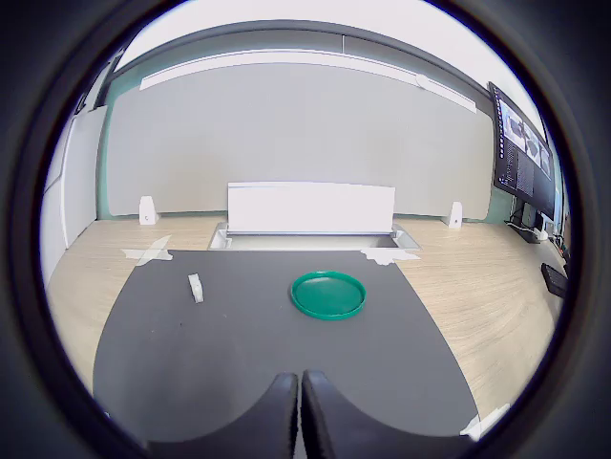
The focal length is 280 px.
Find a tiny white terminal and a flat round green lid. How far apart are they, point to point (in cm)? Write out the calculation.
Tiny white terminal: at (196, 287), depth: about 26.9 cm
Flat round green lid: at (328, 295), depth: about 30.7 cm
Gap in the image plane: about 14.7 cm
Depth gap = 30.7 - 26.9 = 3.8 cm
Distance = sqrt(gap in the image plane^2 + depth gap^2) = sqrt(14.7^2 + 3.8^2) = 15.2 cm
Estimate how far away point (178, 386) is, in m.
0.16
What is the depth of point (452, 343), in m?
0.23
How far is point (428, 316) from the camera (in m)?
0.27
